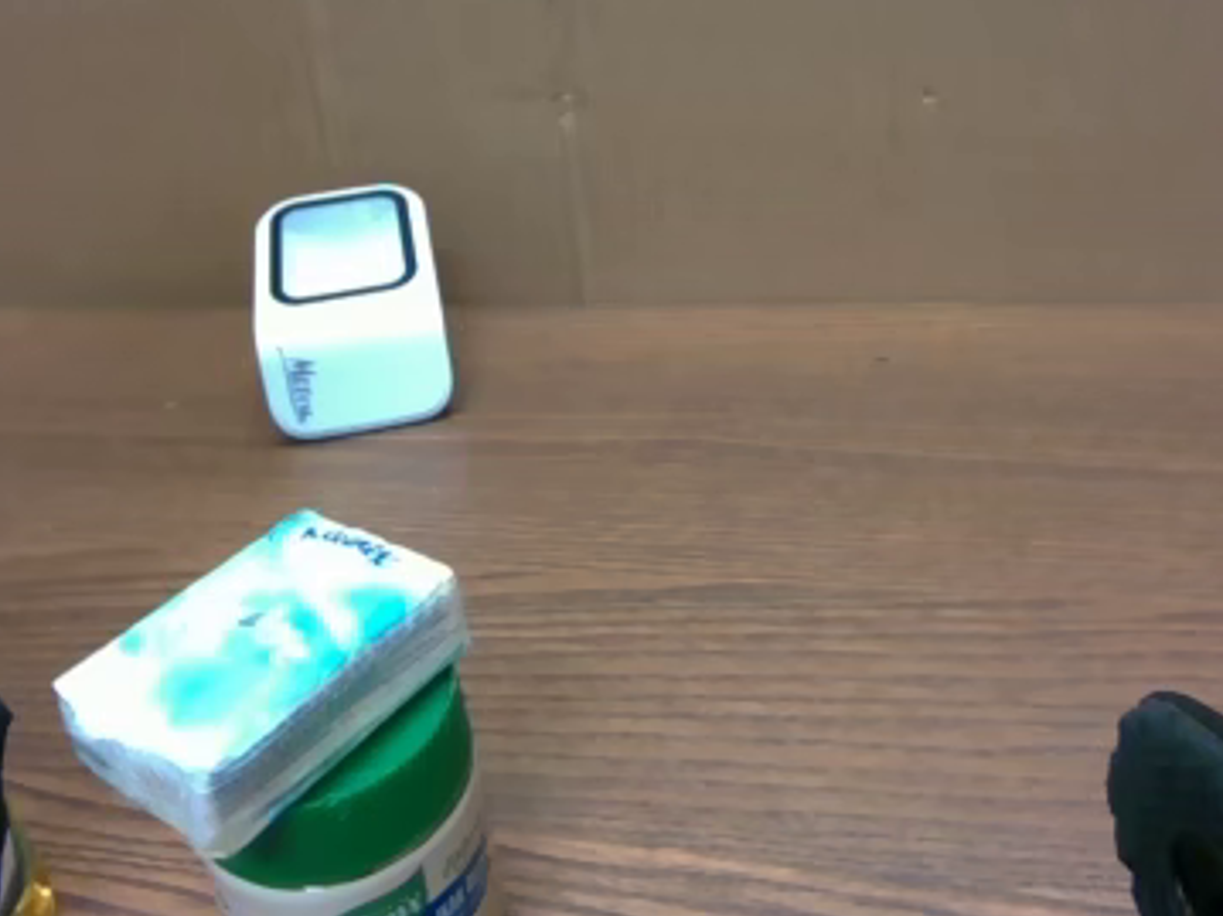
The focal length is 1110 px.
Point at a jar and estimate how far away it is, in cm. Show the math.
Location: (359, 883)
Opposite edges: (229, 855), (481, 811)
Apparent span = sqrt((481 - 229)**2 + (855 - 811)**2) = 256 px
Real span ~ 5.8 cm
Depth = focal length * real span / apparent span = 1110 * 5.8 / 256 = 25.1 cm
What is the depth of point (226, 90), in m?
0.659
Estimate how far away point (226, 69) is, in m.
0.654
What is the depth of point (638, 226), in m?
0.633
